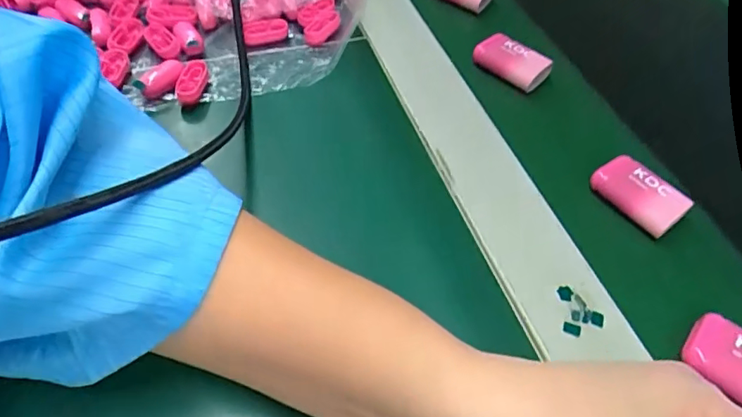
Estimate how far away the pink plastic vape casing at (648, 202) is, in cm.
30.9
